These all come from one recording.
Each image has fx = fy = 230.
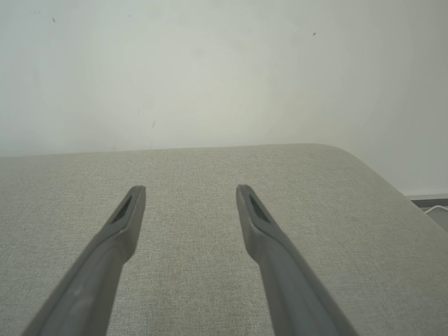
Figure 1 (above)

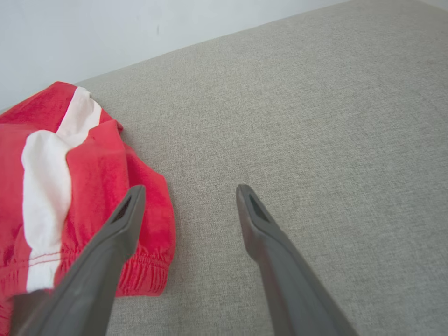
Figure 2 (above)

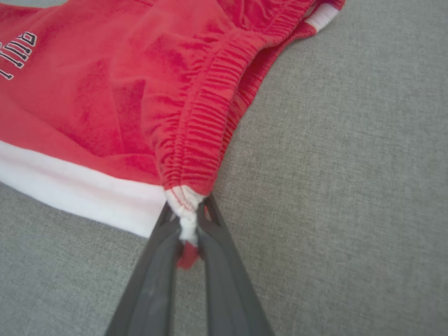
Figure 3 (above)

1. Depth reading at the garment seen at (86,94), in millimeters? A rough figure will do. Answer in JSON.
{"estimate_mm": 133}
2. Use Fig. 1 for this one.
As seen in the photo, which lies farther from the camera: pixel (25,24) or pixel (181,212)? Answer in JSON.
{"estimate": "pixel (25,24)"}
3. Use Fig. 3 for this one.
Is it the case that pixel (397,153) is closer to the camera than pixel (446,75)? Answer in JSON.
{"estimate": true}
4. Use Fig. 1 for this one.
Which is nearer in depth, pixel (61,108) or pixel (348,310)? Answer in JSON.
{"estimate": "pixel (348,310)"}
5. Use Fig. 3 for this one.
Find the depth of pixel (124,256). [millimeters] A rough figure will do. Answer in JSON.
{"estimate_mm": 105}
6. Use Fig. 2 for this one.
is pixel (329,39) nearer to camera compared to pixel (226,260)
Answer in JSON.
{"estimate": false}
